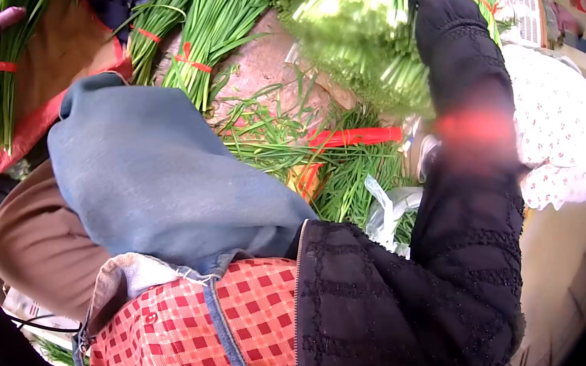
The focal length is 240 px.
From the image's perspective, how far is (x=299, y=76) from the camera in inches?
21.47

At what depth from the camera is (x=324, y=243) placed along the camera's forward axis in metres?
0.177

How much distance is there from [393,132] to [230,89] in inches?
21.01

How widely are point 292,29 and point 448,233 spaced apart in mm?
504

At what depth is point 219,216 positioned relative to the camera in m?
0.186

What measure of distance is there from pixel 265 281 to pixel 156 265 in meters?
0.086

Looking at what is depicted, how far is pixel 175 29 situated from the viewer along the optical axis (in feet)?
1.232

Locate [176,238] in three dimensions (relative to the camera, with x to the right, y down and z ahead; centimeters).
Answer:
(-9.6, 4.9, 17.7)

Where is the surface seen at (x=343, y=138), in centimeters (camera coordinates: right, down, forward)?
(14.5, -12.5, 65.7)

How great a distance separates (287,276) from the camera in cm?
17.4

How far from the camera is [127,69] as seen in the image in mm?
270

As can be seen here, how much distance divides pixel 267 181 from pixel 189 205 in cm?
9.3

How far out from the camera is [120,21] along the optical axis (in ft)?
0.839

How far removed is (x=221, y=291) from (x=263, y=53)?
1.652 ft

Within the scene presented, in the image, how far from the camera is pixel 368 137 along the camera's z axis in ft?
2.296

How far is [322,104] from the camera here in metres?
0.615

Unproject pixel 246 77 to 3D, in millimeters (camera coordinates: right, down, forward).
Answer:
(-105, -243, 500)
